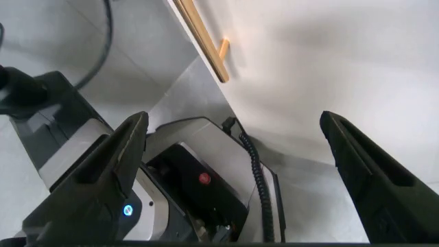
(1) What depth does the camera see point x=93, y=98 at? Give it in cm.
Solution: Approximately 75.9 cm
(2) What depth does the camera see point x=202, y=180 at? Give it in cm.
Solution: Approximately 56.8 cm
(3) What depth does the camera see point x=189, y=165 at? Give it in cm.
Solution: Approximately 59.7 cm
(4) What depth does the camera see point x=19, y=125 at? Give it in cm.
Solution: Approximately 44.7 cm
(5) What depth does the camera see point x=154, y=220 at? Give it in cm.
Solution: Approximately 33.0 cm
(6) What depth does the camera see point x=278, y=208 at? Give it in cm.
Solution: Approximately 50.4 cm
